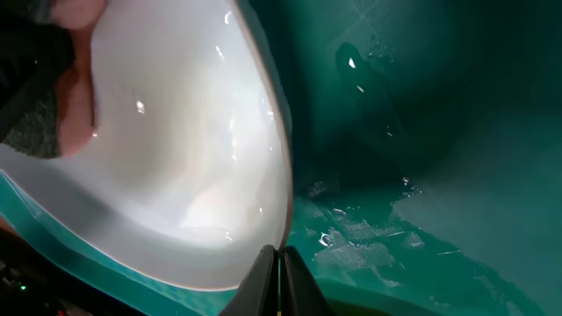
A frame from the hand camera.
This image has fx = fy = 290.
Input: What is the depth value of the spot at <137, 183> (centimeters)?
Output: 13.8 centimeters
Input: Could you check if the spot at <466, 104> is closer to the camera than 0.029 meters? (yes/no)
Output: no
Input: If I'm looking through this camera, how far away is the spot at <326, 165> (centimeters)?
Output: 9.6 centimeters
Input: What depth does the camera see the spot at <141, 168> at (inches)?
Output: 5.1 inches
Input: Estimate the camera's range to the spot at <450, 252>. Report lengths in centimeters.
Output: 9.3 centimeters
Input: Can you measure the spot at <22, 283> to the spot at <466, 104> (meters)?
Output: 0.432 meters
